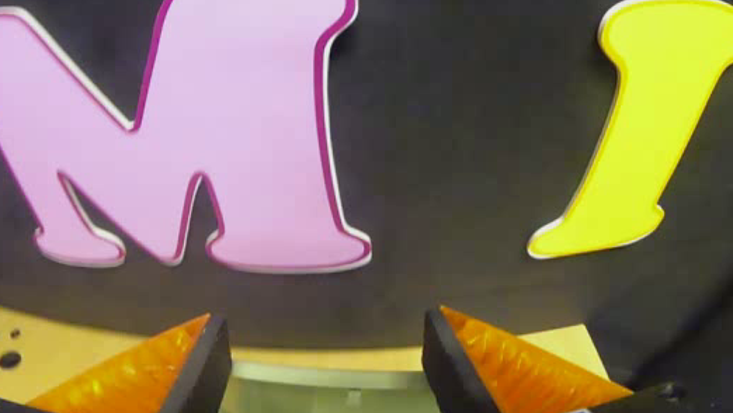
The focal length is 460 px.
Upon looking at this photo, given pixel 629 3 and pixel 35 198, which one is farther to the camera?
pixel 35 198

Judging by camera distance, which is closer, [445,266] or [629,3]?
[629,3]

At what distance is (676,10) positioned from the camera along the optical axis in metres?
0.243

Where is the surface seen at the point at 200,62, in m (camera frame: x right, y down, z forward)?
(-0.108, -0.104, 0.267)

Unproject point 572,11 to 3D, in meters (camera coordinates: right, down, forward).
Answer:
(0.143, -0.140, 0.256)

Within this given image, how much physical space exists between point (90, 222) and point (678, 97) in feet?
1.726

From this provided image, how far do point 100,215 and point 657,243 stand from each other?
1.885ft

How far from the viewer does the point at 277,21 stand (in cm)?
25.3

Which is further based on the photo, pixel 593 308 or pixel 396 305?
pixel 593 308

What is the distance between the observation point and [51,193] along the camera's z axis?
0.337m

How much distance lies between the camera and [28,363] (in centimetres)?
58.5

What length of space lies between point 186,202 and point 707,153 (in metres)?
0.479

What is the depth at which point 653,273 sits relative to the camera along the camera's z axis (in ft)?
1.597

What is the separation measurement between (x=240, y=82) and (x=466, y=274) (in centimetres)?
30.0

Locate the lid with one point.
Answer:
(326, 401)

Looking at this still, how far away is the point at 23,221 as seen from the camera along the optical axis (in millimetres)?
368

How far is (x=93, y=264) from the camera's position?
16.27 inches

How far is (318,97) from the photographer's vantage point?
11.48 inches
